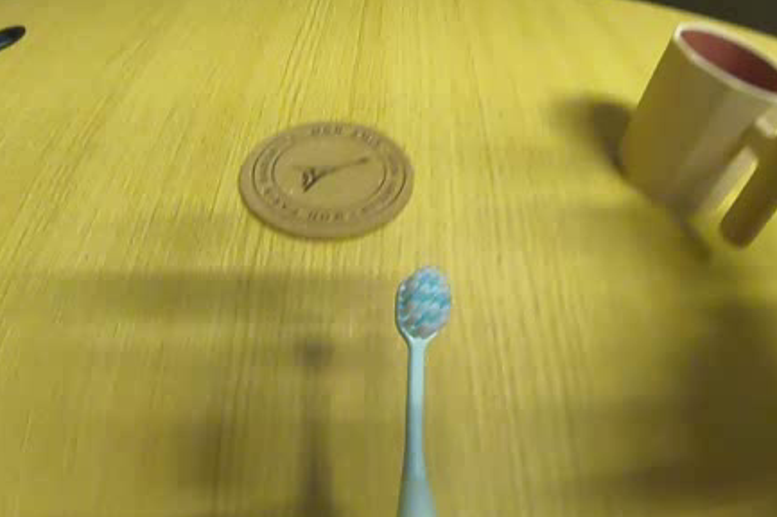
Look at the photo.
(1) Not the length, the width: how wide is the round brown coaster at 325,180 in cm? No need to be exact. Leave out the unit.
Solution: 9
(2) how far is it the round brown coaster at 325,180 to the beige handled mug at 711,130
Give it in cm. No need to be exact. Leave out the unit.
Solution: 20
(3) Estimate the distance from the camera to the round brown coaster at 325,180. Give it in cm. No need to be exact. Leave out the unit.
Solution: 29
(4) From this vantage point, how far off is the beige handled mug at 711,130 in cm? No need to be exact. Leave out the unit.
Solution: 25
